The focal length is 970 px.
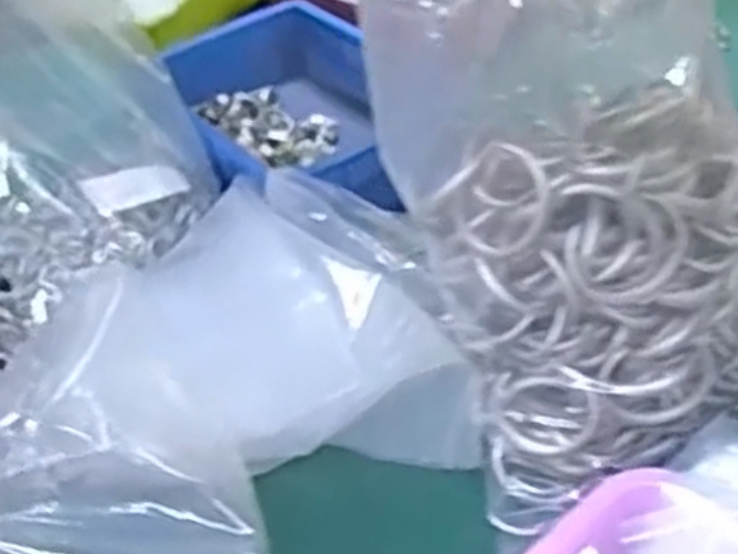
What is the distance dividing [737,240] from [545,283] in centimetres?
11.7

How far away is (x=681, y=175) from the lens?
20.55 inches

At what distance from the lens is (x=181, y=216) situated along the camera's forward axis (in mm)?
903

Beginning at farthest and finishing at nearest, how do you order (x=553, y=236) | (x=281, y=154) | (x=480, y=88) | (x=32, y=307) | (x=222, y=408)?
1. (x=281, y=154)
2. (x=32, y=307)
3. (x=222, y=408)
4. (x=480, y=88)
5. (x=553, y=236)

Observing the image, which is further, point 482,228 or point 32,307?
point 32,307

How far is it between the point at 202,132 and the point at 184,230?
8.9 centimetres

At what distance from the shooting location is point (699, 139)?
523 mm

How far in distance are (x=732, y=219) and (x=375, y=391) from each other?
26.4cm

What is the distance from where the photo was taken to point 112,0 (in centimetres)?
84.7

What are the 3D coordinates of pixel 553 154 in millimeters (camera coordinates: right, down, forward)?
(101, -67, 529)

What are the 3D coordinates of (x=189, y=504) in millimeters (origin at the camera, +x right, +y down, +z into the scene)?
(-107, 142, 634)

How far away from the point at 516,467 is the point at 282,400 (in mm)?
182

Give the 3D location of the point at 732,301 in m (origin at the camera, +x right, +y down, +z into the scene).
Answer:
(0.214, 0.014, 0.549)

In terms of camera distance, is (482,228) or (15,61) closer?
(482,228)

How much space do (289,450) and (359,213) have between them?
0.232m

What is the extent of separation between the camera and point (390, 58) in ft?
1.826

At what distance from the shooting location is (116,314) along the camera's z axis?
0.697m

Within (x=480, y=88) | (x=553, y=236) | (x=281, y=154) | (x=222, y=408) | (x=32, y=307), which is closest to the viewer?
(x=553, y=236)

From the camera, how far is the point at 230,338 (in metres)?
0.720

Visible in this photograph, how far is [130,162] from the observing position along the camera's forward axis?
0.918 m

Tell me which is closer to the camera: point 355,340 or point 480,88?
point 480,88

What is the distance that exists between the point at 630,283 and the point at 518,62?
0.493 feet

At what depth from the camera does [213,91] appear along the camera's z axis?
1.060 metres
